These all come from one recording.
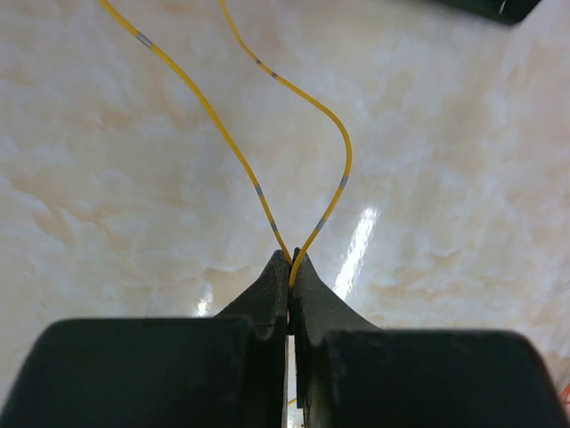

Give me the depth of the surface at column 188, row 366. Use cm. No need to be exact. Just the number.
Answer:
3
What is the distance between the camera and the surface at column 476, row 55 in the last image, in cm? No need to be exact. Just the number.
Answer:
22
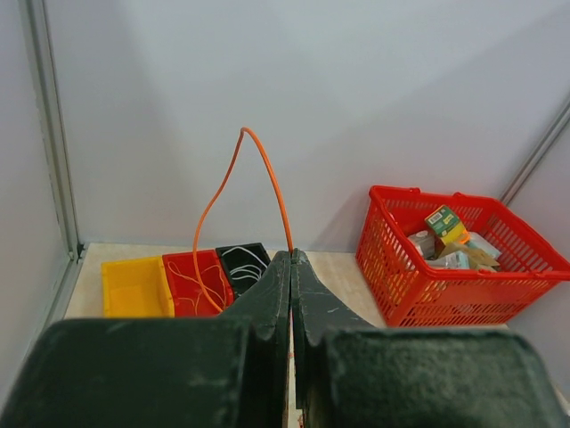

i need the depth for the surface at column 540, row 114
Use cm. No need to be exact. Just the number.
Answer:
91
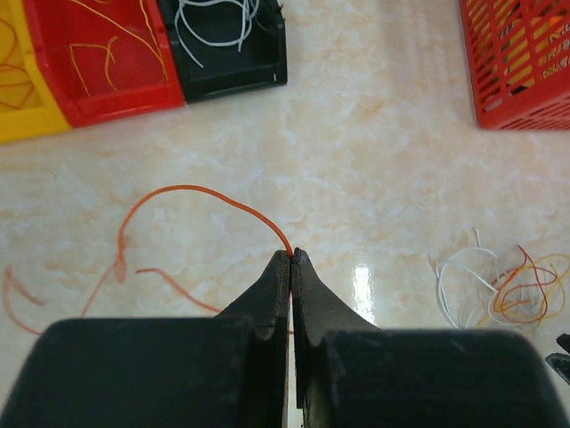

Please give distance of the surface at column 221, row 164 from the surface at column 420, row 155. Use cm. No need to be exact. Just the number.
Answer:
25
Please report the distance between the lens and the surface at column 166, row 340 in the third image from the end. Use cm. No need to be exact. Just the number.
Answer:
3
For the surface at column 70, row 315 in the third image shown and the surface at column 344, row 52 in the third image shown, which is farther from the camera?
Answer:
surface at column 344, row 52 in the third image shown
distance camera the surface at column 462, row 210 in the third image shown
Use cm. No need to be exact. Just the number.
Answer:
45
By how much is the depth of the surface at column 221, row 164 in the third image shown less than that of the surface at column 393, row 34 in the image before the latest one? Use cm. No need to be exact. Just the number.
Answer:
30
